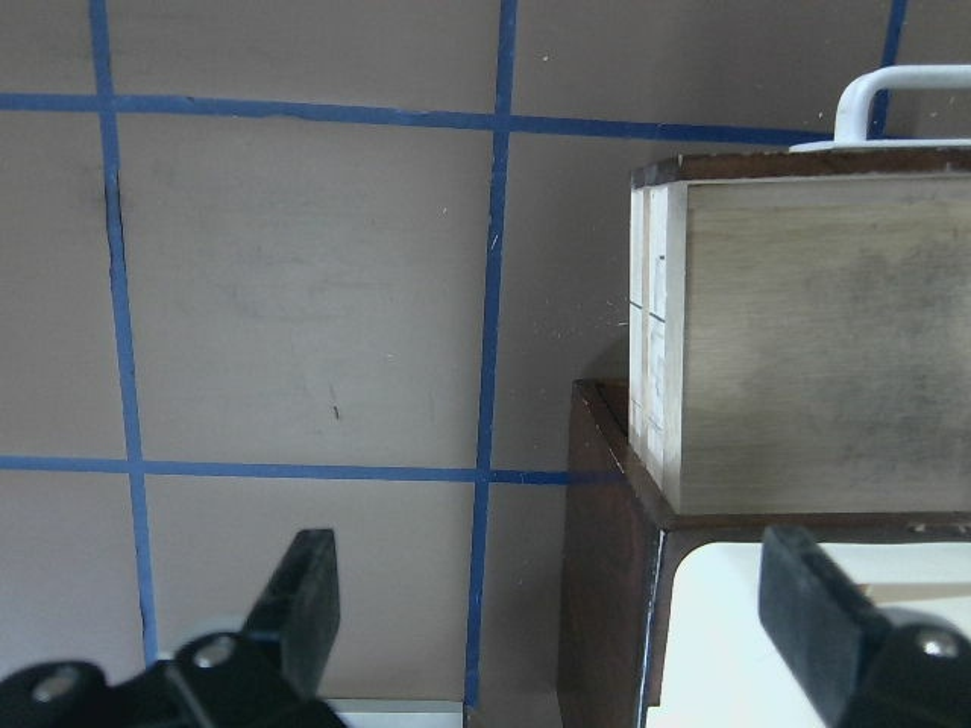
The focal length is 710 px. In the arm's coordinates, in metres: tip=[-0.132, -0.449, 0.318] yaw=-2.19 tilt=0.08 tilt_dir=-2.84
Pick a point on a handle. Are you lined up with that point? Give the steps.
Handle: pixel (851, 129)
Where the gripper would land: (493, 299)
Offset right in the image ≈ 0.145 m
Offset up in the image ≈ 0.095 m
Image right, in the arm's axes = (cos(yaw), sin(yaw)) = (cos(-2.19), sin(-2.19)) = (-0.580, -0.814)
Image up, in the arm's axes = (-sin(yaw), cos(yaw)) = (0.814, -0.580)
Move = offset right · image right + offset up · image up = 0.145 · (-0.580, -0.814) + 0.095 · (0.814, -0.580) = (-0.007, -0.173) m
Target = tip + move = (-0.132, -0.449) + (-0.007, -0.173) = (-0.139, -0.622) m
Length of the move = √((-0.007)² + (-0.173)²) = 0.173 m
Lined up (within 0.02 m)? 0.173 ≥ 0.02, so no
